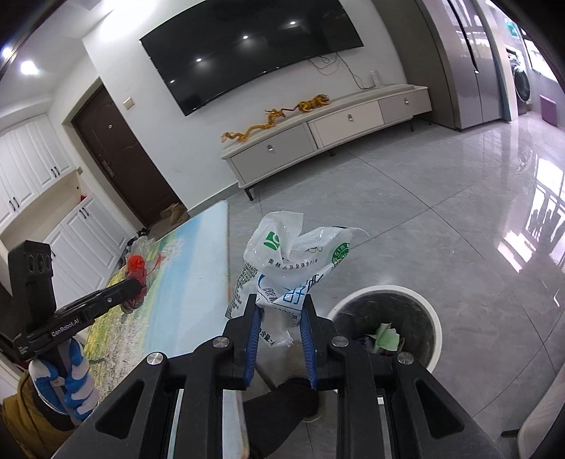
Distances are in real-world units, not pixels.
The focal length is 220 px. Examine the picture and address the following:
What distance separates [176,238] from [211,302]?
32.0cm

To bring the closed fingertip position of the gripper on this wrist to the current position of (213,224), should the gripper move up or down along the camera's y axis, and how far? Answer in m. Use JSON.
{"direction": "up", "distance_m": 0.088}

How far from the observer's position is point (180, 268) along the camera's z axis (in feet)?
1.418

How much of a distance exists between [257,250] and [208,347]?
5.7cm

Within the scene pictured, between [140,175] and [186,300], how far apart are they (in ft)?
8.277

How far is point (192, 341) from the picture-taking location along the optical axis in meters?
0.277

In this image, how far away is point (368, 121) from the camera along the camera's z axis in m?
1.353

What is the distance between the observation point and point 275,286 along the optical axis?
0.355 feet

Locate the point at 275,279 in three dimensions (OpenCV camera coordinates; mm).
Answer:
(-2, 17, 109)

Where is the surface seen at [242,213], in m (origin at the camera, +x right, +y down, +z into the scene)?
(-0.265, -0.233, 1.541)

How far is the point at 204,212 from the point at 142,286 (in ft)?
1.382

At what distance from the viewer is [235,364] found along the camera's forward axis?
2.77 inches

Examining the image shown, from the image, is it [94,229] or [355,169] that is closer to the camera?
[355,169]

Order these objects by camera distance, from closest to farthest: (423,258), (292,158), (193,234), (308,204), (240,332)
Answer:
1. (240,332)
2. (193,234)
3. (423,258)
4. (308,204)
5. (292,158)

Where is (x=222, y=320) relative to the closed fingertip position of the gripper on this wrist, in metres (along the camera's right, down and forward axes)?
(-0.080, 0.067, 0.152)

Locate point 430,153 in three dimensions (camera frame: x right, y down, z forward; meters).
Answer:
(1.035, -0.635, 1.113)

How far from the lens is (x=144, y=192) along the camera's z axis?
228.2 cm

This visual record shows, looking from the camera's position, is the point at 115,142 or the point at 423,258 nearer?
the point at 423,258

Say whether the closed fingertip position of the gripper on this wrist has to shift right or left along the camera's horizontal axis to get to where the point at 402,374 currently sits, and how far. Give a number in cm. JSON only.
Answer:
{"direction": "right", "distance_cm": 4.0}

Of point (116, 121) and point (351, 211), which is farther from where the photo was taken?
point (116, 121)

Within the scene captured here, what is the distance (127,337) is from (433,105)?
2.371 meters

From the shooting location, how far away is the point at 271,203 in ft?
4.795

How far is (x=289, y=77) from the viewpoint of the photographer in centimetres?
131.3

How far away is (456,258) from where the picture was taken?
0.612 meters

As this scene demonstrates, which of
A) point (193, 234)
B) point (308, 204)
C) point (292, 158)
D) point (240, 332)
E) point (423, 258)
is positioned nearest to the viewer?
point (240, 332)

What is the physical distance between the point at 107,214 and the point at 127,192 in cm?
39.0

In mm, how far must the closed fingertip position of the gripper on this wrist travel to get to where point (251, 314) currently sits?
36
